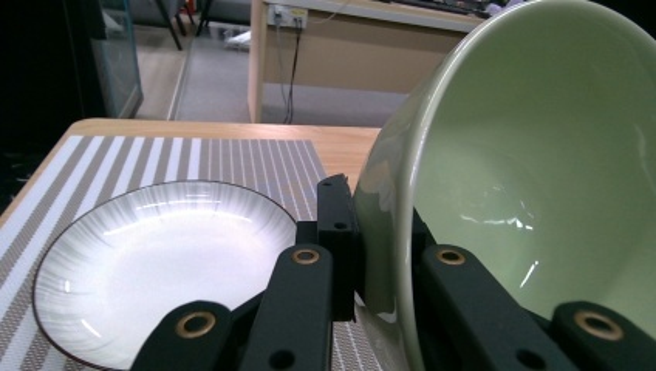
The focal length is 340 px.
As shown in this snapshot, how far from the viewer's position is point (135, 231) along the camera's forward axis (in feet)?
0.93

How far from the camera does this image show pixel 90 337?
20.3 centimetres

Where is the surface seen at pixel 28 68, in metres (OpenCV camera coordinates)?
(-0.919, -0.360, 1.024)

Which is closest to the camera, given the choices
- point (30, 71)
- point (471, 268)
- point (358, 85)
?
point (471, 268)

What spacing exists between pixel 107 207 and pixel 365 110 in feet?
7.19

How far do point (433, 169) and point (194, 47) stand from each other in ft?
11.14

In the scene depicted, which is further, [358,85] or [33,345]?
[358,85]

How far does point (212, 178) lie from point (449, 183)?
0.29 m

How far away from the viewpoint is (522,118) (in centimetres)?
15.6

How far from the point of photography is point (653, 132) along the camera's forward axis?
0.13 m

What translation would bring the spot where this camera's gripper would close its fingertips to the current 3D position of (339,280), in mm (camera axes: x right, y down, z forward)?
(-7, 16, -32)

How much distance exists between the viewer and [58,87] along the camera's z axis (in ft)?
3.54

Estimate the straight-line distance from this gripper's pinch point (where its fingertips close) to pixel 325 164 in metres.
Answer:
0.33

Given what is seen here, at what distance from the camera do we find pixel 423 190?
0.15 m

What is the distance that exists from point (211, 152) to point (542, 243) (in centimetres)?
36.7

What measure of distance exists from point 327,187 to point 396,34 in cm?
170.5

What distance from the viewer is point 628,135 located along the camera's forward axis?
0.459 feet

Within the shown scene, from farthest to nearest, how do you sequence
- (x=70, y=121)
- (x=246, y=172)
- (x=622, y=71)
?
1. (x=70, y=121)
2. (x=246, y=172)
3. (x=622, y=71)

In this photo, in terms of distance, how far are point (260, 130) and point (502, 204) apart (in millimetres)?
386

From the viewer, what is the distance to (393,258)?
2.74 inches

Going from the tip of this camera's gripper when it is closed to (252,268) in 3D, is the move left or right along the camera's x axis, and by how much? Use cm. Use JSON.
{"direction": "left", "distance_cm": 7.2}

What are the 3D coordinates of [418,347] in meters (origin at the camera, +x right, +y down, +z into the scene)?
(0.018, 0.031, 0.065)

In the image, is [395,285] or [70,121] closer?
[395,285]

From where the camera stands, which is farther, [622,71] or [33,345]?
[33,345]

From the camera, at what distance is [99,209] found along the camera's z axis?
270 millimetres

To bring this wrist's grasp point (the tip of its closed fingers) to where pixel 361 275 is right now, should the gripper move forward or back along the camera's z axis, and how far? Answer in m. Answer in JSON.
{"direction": "back", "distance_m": 0.029}

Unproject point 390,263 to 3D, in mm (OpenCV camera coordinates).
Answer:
(13, 16, 70)
